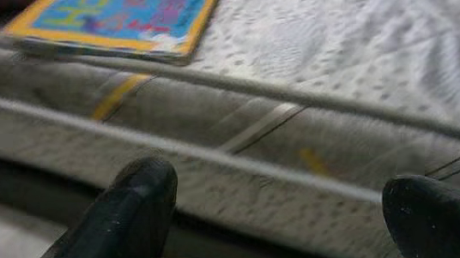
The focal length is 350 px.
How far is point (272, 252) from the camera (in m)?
0.446
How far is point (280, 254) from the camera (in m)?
0.445
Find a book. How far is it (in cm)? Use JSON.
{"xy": [114, 12], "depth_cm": 37.9}
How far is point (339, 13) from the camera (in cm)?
38.3
